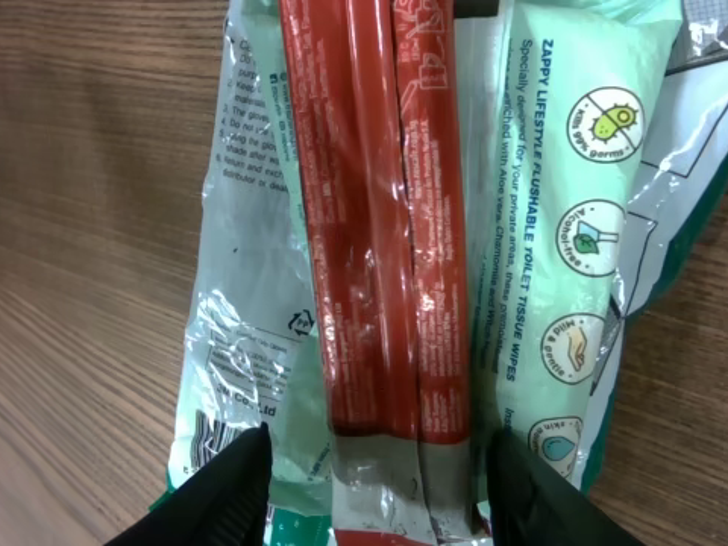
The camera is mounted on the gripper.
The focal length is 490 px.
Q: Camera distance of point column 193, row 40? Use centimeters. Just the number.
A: 16.7
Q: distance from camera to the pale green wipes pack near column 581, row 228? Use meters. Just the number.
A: 0.079
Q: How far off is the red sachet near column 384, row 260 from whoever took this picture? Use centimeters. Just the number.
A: 8.5
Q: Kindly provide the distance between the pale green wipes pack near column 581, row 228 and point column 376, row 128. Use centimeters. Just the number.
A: 3.7
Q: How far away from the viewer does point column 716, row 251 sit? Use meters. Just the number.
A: 0.098
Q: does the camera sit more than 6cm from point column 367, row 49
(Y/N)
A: Y
